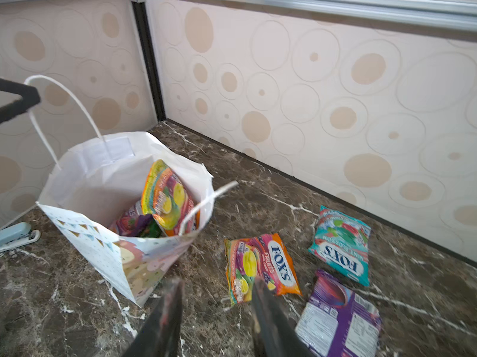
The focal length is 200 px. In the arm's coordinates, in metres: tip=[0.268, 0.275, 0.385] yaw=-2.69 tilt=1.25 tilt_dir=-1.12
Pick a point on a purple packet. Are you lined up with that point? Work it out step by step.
Purple packet: pixel (339, 316)
Spot straight below the gripper: below the image
Gap right in the image ~ 0.239 m
Gap up in the image ~ 0.057 m
Image right, in the arm's axes = (cos(yaw), sin(yaw)) = (cos(-2.69), sin(-2.69)) = (-0.900, -0.436)
Image up, in the arm's axes = (-sin(yaw), cos(yaw)) = (0.436, -0.900)
Move = gap right * image right + gap up * image up = 0.239 * (-0.900, -0.436) + 0.057 * (0.436, -0.900) = (-0.190, -0.156) m
Target = tip + move = (0.268, 0.275) + (-0.190, -0.156) = (0.078, 0.119) m
Length of the move = sqrt((-0.190)**2 + (-0.156)**2) = 0.246 m
Lined up (within 0.02 m)? 0.246 >= 0.02, so no
